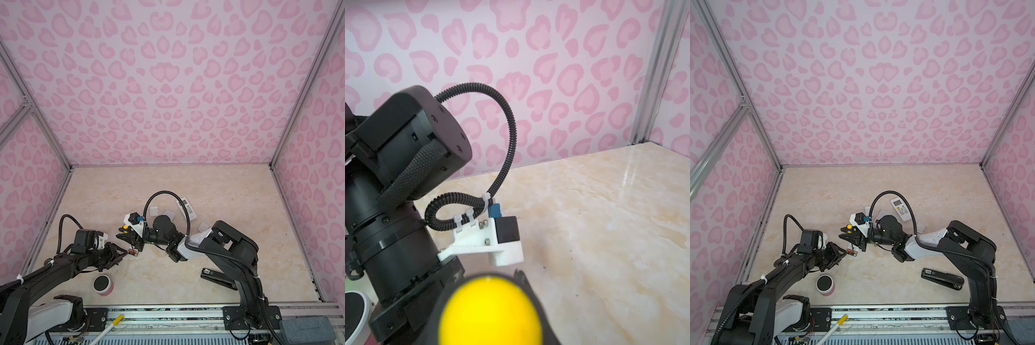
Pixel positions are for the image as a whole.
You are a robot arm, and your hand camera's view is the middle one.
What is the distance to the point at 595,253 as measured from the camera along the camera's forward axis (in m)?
0.29

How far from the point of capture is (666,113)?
1.934 ft

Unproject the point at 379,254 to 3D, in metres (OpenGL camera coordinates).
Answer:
(-0.104, -0.058, -0.130)

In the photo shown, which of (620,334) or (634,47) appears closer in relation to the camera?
(620,334)

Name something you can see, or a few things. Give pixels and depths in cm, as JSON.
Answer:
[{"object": "yellow cap", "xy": [490, 310], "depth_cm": 6.7}]

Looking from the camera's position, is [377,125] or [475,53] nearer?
[377,125]

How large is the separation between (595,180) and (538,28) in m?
0.34

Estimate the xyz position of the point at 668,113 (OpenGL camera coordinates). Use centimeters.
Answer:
(39.1, 14.7, -58.6)

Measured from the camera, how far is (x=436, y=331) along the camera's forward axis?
6.2cm

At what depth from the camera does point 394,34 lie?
371 millimetres

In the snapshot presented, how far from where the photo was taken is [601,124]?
0.62m

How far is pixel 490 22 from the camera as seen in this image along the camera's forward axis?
0.42 metres

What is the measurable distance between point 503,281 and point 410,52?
48.5cm

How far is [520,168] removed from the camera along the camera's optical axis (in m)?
0.49

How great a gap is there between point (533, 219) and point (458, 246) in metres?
0.19

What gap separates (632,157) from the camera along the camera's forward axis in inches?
20.70

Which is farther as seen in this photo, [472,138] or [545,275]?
[472,138]

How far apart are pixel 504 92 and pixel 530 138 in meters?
0.14
